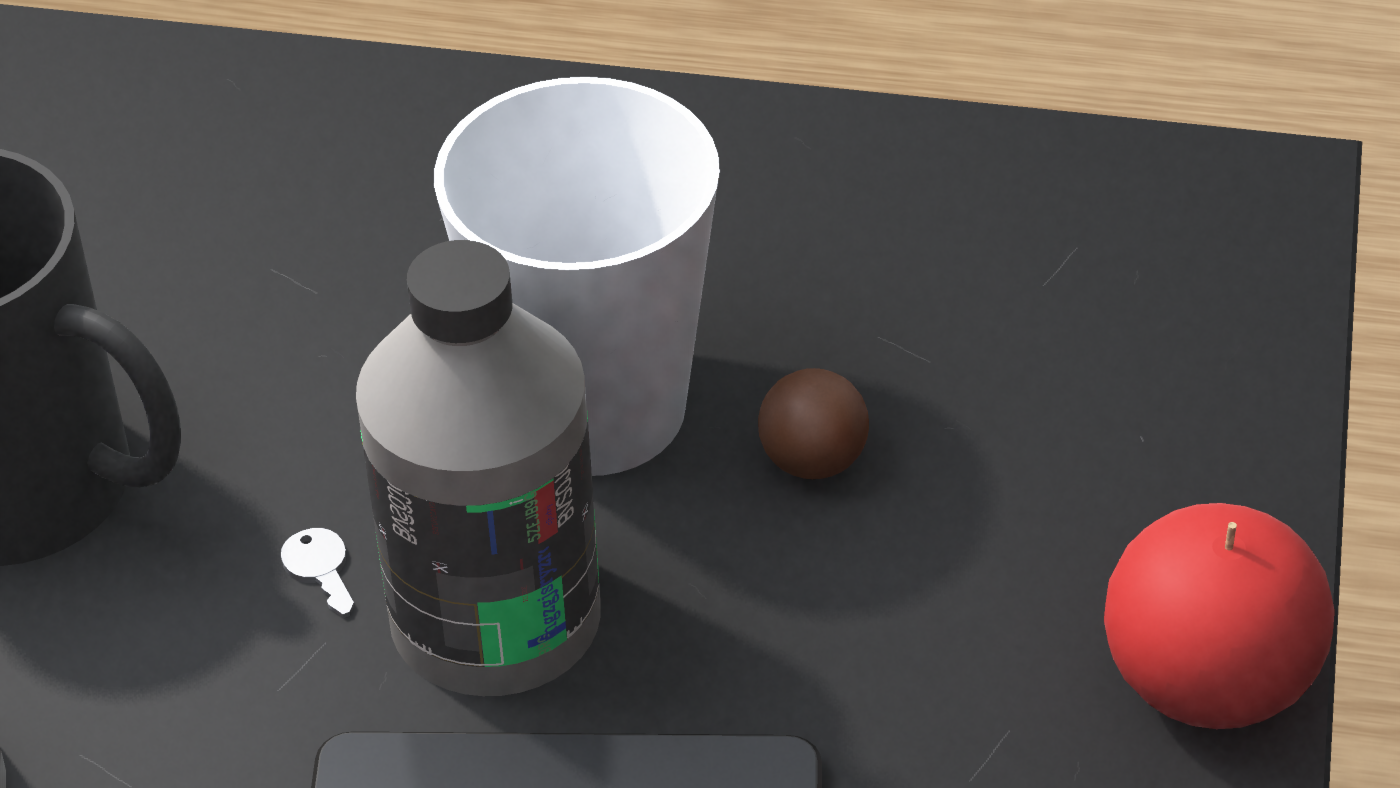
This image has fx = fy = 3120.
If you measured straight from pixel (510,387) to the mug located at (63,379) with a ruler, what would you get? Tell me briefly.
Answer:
Roughly 0.169 m.
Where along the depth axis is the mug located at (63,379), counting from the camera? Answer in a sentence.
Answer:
It's 0.997 m away.
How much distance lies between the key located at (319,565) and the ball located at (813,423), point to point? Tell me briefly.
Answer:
Estimated: 0.170 m.
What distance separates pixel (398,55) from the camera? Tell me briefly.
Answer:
Estimated at 1.214 m.
